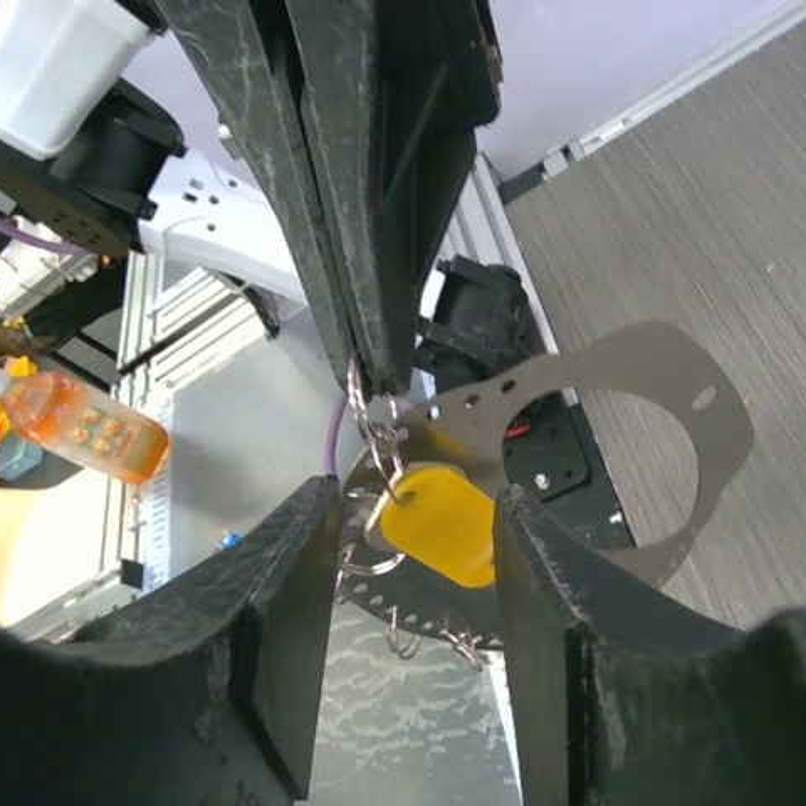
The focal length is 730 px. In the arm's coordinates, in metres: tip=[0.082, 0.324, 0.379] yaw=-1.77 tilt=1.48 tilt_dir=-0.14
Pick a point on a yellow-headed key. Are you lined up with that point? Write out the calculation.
Yellow-headed key: pixel (440, 526)
Going straight down, the gripper lands at: (426, 509)
Gap right in the picture ≈ -0.001 m
Gap up in the picture ≈ -0.001 m
Picture right, in the arm's axes = (cos(yaw), sin(yaw)) = (cos(-1.77), sin(-1.77)) = (-0.198, -0.980)
Picture up, in the arm's axes = (-sin(yaw), cos(yaw)) = (0.980, -0.198)
Move = gap right * picture right + gap up * picture up = -0.001 * (-0.198, -0.980) + (-0.001) * (0.980, -0.198) = (-0.001, 0.001) m
Goal = tip + move = (0.082, 0.324) + (-0.001, 0.001) = (0.081, 0.325) m
Length of the move = sqrt((-0.001)^2 + 0.001^2) = 0.001 m
Lined up (within 0.02 m)? 0.001 < 0.02, so yes
